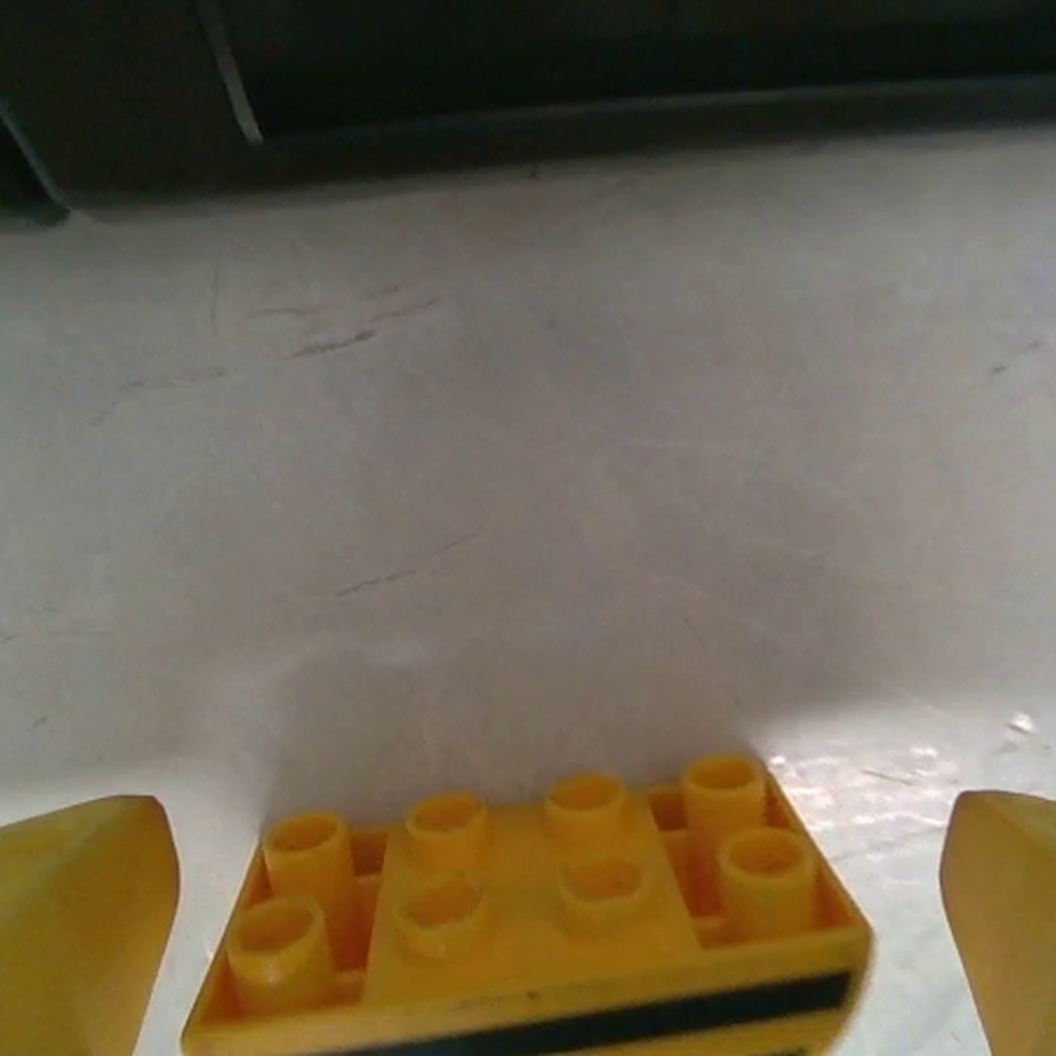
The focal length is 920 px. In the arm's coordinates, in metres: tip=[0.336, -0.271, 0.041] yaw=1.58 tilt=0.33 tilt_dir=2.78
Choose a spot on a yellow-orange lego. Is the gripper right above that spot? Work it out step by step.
Yellow-orange lego: at (601, 917)
Spot straight below the gripper: (557, 846)
Gap right in the image ~ 0.003 m
Gap up in the image ~ -0.003 m
Image right, in the arm's axes = (cos(yaw), sin(yaw)) = (cos(1.58), sin(1.58)) = (-0.009, 1.000)
Image up, in the arm's axes = (-sin(yaw), cos(yaw)) = (-1.000, -0.009)
Move = gap right * image right + gap up * image up = 0.003 * (-0.009, 1.000) + (-0.003) * (-1.000, -0.009) = (0.003, 0.003) m
Goal = tip + move = (0.336, -0.271) + (0.003, 0.003) = (0.339, -0.268) m
Distance to move = sqrt(0.003**2 + 0.003**2) = 0.004 m
Lined up (within 0.02 m)? 0.004 < 0.02, so yes
